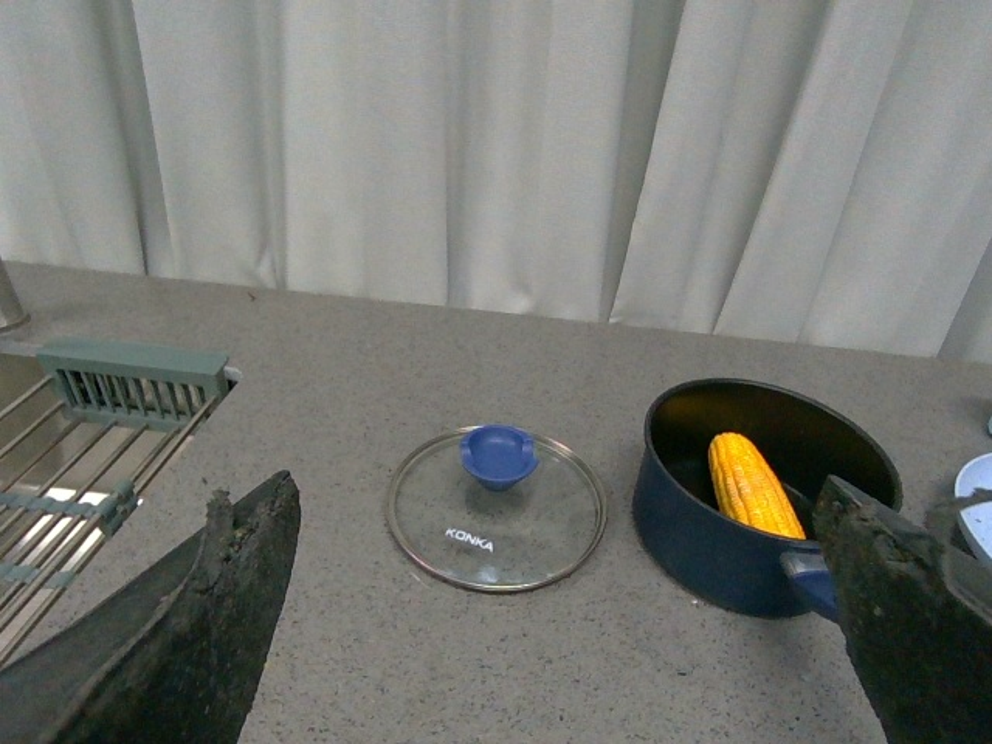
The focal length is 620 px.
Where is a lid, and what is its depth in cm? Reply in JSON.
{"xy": [493, 535], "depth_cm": 45.4}
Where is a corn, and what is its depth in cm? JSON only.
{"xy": [752, 496], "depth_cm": 41.9}
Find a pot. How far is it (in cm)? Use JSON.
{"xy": [746, 569], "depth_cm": 38.1}
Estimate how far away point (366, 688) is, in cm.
35.2
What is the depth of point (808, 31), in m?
0.567
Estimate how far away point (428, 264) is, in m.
0.728
